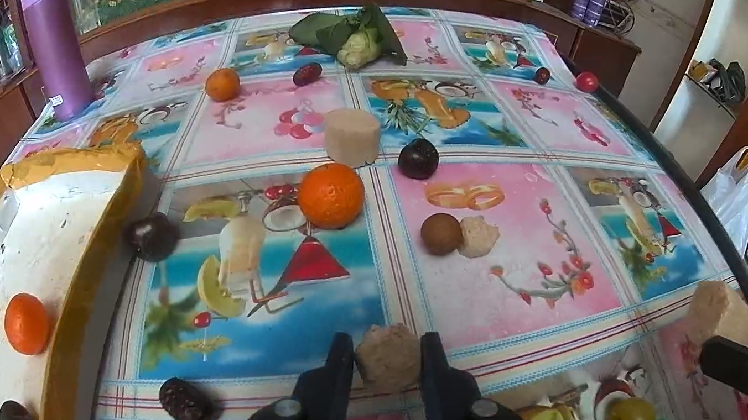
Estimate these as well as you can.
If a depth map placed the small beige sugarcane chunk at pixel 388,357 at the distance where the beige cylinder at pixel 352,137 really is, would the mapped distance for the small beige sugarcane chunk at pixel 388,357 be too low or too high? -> Too high
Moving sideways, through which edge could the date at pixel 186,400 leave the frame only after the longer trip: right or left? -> Right
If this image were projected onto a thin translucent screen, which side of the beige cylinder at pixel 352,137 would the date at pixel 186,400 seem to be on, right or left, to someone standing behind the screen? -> Right
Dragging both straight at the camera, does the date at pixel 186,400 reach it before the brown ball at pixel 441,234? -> Yes
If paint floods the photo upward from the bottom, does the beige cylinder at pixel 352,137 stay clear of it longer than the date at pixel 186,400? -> Yes
